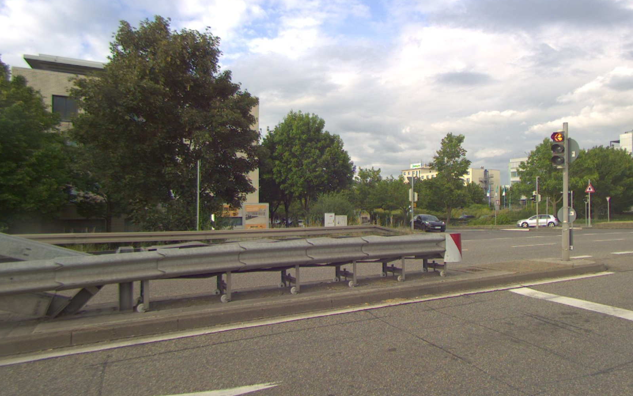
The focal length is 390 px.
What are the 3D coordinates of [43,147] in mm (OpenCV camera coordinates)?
(-14431, -2561, 21484)

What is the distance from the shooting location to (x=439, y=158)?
5661 centimetres

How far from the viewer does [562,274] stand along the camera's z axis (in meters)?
7.60

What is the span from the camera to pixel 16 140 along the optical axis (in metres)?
20.5

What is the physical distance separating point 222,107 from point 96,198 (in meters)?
23.2

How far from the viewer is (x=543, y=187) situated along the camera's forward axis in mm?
50117

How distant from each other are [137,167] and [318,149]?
1090 inches

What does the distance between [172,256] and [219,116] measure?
1145 cm

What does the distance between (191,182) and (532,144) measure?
47598 mm

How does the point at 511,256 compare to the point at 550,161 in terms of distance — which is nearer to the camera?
the point at 550,161

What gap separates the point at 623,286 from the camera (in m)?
6.61

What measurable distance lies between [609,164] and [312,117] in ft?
132

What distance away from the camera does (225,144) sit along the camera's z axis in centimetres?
1733

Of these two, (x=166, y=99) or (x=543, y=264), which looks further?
(x=166, y=99)

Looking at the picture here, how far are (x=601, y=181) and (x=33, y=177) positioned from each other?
59.8 meters

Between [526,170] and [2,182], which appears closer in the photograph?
[2,182]

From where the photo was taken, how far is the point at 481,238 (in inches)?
704

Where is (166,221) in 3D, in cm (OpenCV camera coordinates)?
(-614, 93, 1635)

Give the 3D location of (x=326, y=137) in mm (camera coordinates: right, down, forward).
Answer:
(1172, -6306, 42340)

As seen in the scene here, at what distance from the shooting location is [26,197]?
20624 mm

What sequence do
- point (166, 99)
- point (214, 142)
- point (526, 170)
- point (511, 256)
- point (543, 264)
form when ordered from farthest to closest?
point (526, 170), point (214, 142), point (166, 99), point (511, 256), point (543, 264)

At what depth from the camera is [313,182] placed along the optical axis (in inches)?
1745

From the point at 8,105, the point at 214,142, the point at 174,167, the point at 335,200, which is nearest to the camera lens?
the point at 214,142
